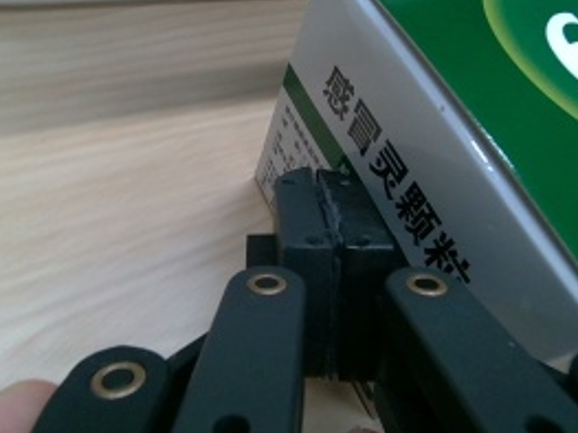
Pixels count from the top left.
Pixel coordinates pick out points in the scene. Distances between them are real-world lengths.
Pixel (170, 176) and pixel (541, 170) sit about 10 cm from each other.
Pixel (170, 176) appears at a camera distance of 14 cm.
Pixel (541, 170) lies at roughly 7 cm from the camera.
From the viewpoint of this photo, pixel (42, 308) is 11 cm away.
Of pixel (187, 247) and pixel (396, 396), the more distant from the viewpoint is pixel (187, 247).
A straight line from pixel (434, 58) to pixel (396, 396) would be 5 cm long.
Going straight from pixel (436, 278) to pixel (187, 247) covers 7 cm.
